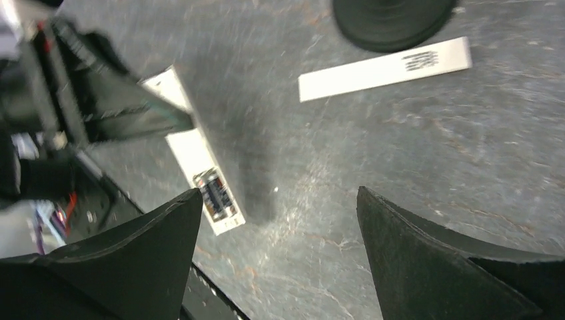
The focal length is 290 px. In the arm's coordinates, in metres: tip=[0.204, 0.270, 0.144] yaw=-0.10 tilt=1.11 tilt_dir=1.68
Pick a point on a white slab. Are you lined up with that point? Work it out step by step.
White slab: pixel (440, 58)
Where the gripper would land if lowered vertically: (334, 202)
Error right in the image ~ 0.099 m
Error up in the image ~ 0.122 m
Image right, in the arm's axes = (cos(yaw), sin(yaw)) = (cos(-0.10), sin(-0.10)) = (0.995, -0.100)
Image up, in the arm's axes = (-sin(yaw), cos(yaw)) = (0.100, 0.995)
Move = error right * image right + error up * image up = 0.099 * (0.995, -0.100) + 0.122 * (0.100, 0.995) = (0.111, 0.111) m
Goal = tip + move = (0.204, 0.270) + (0.111, 0.111) = (0.315, 0.381) m
Distance to move = sqrt(0.111**2 + 0.111**2) = 0.157 m
Lined up (within 0.02 m)? 0.157 >= 0.02, so no
